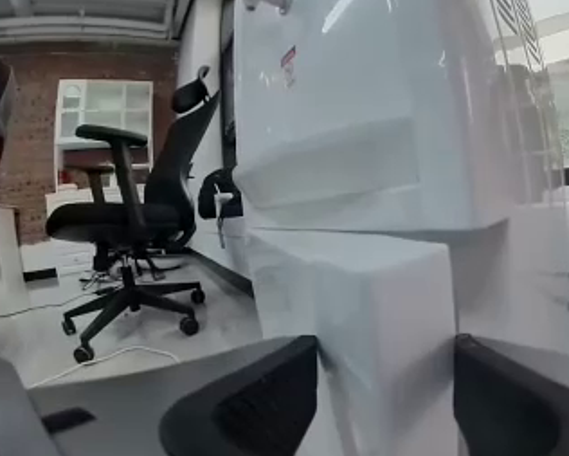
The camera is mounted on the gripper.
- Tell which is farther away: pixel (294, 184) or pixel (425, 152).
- Pixel (294, 184).
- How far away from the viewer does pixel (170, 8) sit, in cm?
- Approximately 275.0 cm.
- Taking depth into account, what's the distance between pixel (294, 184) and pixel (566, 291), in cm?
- Approximately 32.8 cm.
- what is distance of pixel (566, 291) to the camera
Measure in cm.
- Approximately 20.2 cm.
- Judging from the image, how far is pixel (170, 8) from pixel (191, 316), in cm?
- Approximately 346.0 cm.
